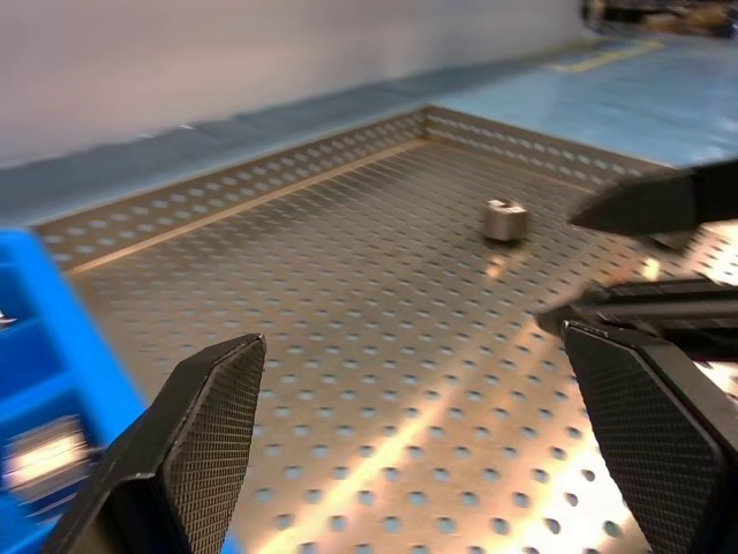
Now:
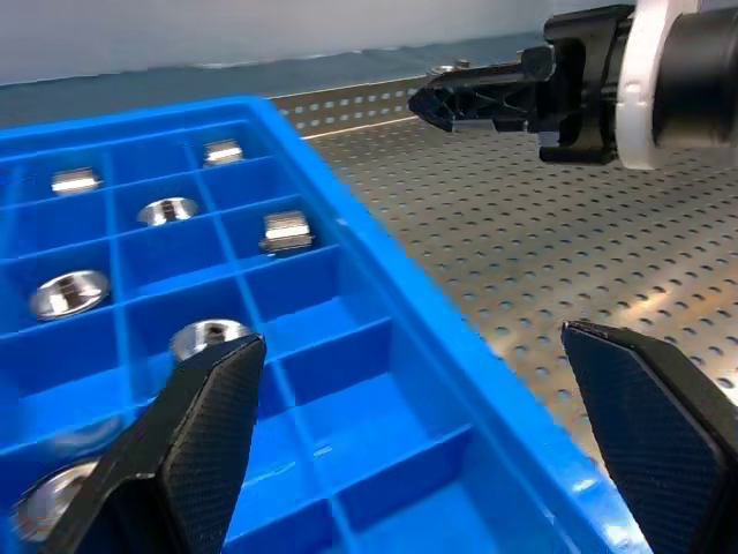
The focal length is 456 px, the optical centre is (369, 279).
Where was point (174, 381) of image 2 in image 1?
on the gripper
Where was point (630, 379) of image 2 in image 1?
on the gripper
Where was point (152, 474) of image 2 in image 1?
on the gripper
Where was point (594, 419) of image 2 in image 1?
on the gripper
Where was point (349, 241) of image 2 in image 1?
hidden
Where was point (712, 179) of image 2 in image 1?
[561, 216]
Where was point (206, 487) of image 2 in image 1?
on the gripper
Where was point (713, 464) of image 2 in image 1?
on the gripper
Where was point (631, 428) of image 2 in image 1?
on the gripper
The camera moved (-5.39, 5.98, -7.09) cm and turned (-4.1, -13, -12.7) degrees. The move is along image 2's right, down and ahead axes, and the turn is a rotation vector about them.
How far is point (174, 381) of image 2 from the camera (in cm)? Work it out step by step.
Same point in image 1: it moves with the camera, so can't triangulate
Estimated depth ≈ 7.7 cm
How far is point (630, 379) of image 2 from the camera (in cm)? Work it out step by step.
Same point in image 1: it moves with the camera, so can't triangulate
Estimated depth ≈ 7.8 cm
